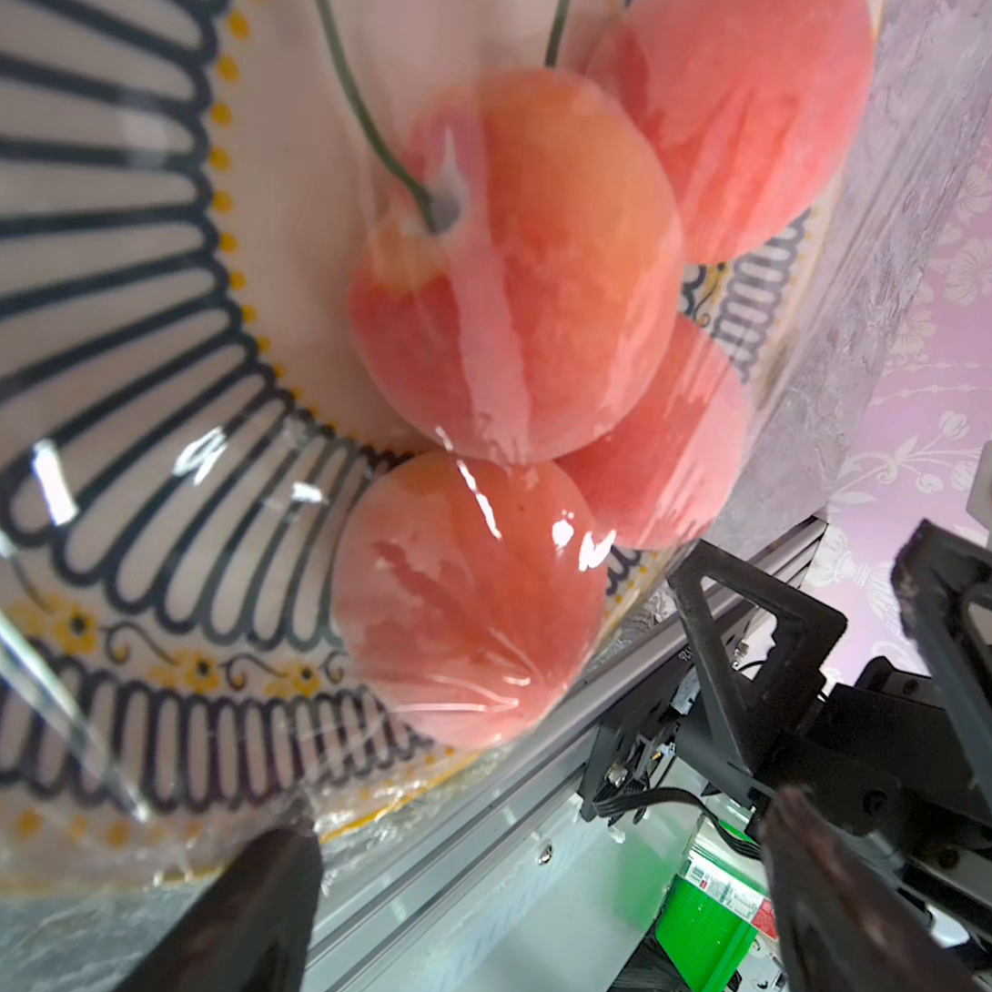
For the tool tip to get to the patterned plate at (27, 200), move it 0.05 m left, 0.08 m up and 0.00 m forward.
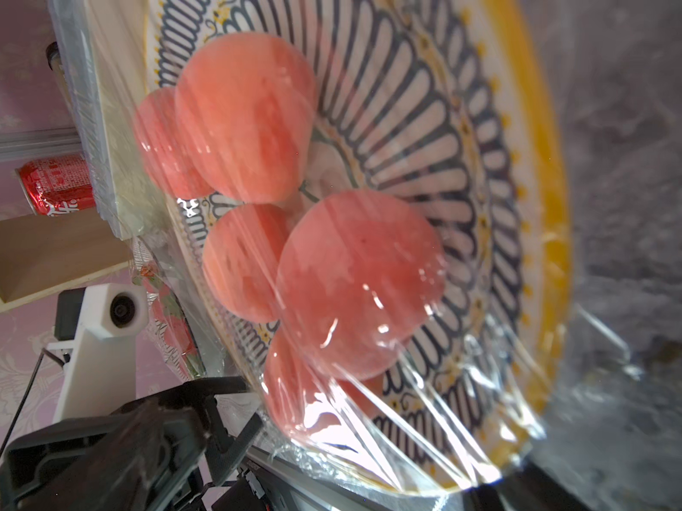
For the tool tip to get to the plastic wrap at (294, 113), move it 0.00 m left, 0.08 m up and 0.03 m forward.
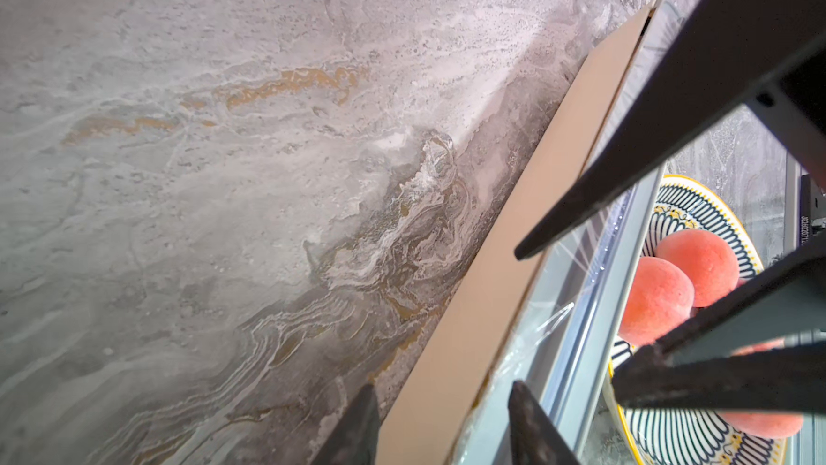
For the tool tip to get to the patterned plate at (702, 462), move it 0.18 m right, 0.15 m down and 0.06 m forward.
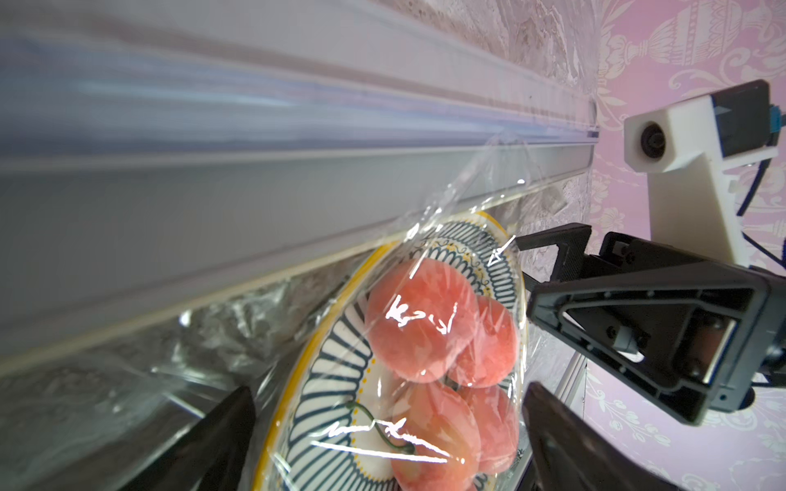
For the tool tip to get to the striped plate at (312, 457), move it 0.03 m left, 0.05 m down and 0.00 m forward.
